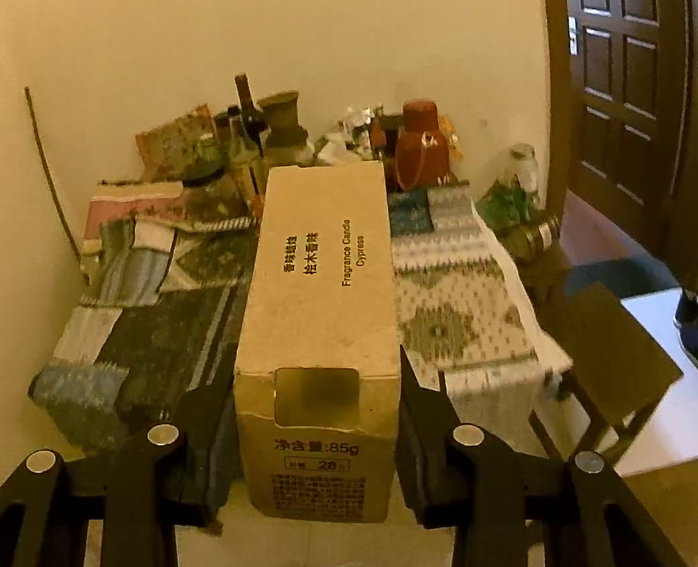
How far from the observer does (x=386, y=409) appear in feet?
0.308

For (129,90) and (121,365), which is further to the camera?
(129,90)

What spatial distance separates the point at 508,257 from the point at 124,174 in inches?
42.82

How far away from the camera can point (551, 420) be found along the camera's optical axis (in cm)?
113.0

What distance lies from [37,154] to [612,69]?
93.74 inches

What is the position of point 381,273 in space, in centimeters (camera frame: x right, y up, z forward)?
(0.8, 0.3, 10.7)

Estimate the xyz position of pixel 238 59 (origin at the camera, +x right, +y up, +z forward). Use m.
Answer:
(-0.272, 0.566, 0.908)

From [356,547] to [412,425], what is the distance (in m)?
1.089

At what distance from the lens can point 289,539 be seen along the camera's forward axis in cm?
97.4

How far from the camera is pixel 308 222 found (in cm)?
11.9

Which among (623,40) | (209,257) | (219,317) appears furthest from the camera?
(623,40)

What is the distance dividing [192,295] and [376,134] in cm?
45.0

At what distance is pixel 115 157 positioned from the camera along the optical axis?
1.058 metres

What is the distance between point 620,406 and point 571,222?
1517 mm

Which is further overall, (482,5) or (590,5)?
(590,5)

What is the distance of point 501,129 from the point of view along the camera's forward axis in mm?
1023

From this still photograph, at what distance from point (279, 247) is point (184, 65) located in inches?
41.28

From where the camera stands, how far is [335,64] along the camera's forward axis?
3.034ft

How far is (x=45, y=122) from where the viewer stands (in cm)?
96.0

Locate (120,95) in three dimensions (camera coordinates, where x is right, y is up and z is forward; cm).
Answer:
(-63.5, 52.4, 94.1)

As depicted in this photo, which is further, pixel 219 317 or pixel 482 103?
pixel 482 103

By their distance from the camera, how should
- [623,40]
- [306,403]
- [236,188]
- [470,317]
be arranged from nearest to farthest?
1. [306,403]
2. [470,317]
3. [236,188]
4. [623,40]

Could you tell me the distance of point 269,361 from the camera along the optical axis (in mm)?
96
